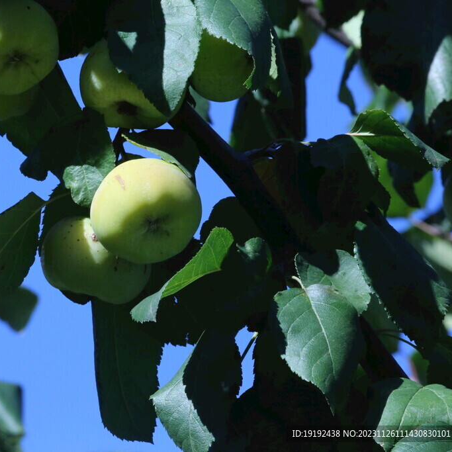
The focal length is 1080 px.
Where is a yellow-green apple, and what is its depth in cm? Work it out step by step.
Location: (89, 264)
Edges: (44, 238), (139, 292)
Size in pixels = √((139 − 44)² + (292 − 238)²) = 109 px
Physical size ≈ 6.0 cm
Distance from the camera = focal length × physical size ÷ size in pixels = 1080 × 6.0 ÷ 109 = 59.4 cm
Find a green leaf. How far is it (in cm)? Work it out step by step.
Location: (124, 371)
Edges: (115, 305), (135, 441)
Size in pixels = √((135 − 115)² + (441 − 305)²) = 137 px
Physical size ≈ 7.9 cm
Distance from the camera = focal length × physical size ÷ size in pixels = 1080 × 7.9 ÷ 137 = 62.3 cm
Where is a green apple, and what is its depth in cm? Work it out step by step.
Location: (145, 210)
Edges: (91, 221), (200, 200)
Size in pixels = √((200 − 91)² + (221 − 200)²) = 111 px
Physical size ≈ 5.7 cm
Distance from the camera = focal length × physical size ÷ size in pixels = 1080 × 5.7 ÷ 111 = 55.5 cm
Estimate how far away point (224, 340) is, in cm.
58.4
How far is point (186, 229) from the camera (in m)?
0.565
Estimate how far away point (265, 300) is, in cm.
58.9
